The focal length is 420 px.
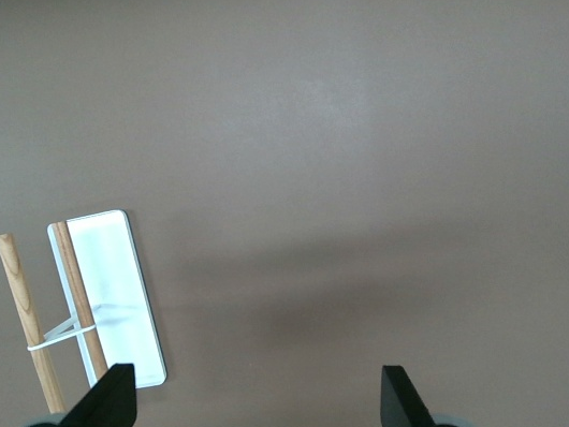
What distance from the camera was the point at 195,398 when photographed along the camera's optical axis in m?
0.554

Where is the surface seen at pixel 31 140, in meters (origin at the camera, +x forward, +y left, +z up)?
(0.523, 0.319, 0.093)

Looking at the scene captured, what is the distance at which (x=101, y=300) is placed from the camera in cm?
54.6

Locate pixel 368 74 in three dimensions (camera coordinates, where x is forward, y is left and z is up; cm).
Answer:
(48.6, -9.9, 16.3)

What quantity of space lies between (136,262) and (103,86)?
0.222 m

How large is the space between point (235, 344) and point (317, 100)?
325mm

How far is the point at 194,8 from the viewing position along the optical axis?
0.489 metres

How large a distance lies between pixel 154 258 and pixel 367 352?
0.980ft

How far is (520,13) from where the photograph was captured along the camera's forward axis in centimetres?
46.6

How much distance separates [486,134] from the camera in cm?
48.5

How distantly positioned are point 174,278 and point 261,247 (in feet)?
0.395

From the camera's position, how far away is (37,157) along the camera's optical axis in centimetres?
52.6

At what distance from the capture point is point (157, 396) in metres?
0.557

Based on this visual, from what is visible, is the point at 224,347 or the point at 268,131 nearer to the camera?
the point at 268,131

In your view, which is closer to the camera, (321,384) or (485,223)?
(485,223)

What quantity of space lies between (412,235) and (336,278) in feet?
0.352

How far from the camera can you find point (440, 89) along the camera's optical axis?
48.2 cm

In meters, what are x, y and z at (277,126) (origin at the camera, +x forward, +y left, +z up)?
(0.500, 0.008, 0.105)

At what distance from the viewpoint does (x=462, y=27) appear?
472 mm

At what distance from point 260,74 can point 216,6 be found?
0.093m

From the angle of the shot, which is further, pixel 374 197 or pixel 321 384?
pixel 321 384
